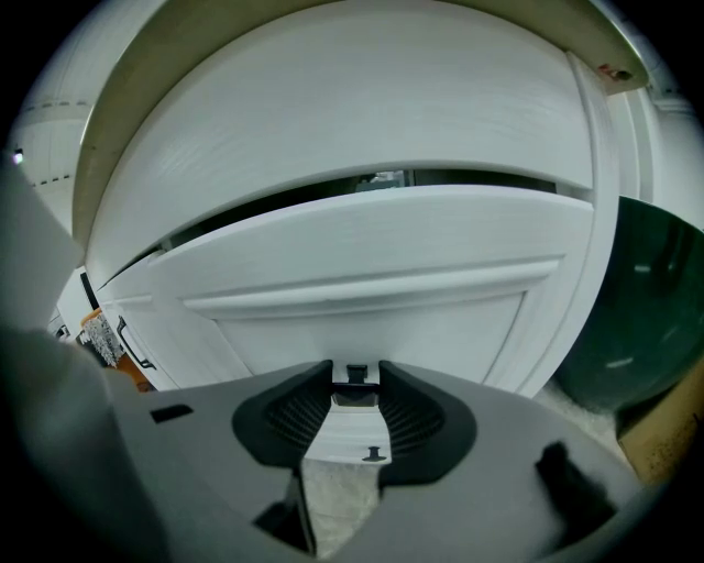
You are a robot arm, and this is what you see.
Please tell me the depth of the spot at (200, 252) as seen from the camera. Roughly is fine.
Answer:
approx. 7 centimeters
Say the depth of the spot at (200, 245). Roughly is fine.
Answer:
approx. 7 centimeters
